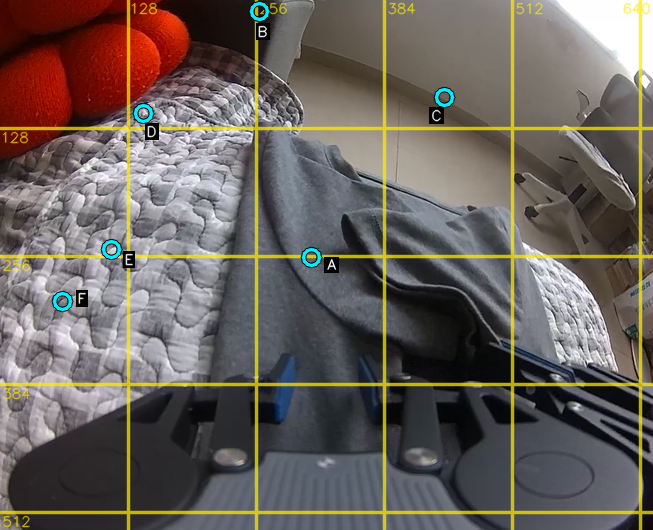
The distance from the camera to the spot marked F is 14.3 cm.
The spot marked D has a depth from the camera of 26.6 cm.
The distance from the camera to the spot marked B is 34.7 cm.
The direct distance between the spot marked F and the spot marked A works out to 15.9 cm.
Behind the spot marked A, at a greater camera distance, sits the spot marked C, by 146.8 cm.
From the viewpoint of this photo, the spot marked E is 17.2 cm away.
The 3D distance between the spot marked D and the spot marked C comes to 186.9 cm.
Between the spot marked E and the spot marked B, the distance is 38.9 cm.
